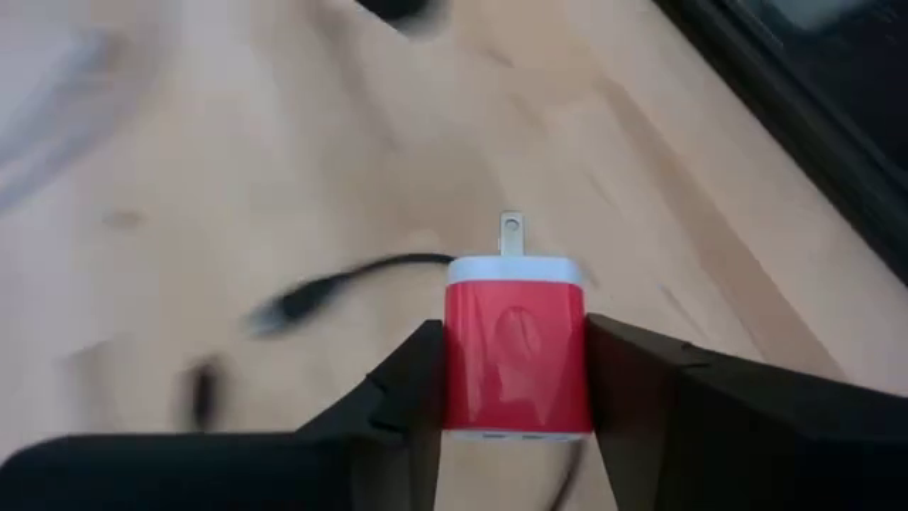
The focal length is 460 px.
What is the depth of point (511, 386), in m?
0.092
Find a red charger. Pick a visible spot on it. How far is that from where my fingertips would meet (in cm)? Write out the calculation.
Where the fingertips would meet: at (500, 336), depth ≈ 10.9 cm
Red charger: at (515, 291), depth ≈ 10.0 cm
Forward = object depth − fingertip depth = 10.0 − 10.9 = -0.9 cm
Right of the fingertips ≈ 0.2 cm
Down from the fingertips ≈ -1.1 cm
Total distance = √(forward² + right² + down²) = √((-0.9)² + 0.2² + (-1.1)²) = 1.4 cm
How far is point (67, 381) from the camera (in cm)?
20.5
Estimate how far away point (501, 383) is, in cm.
9.2
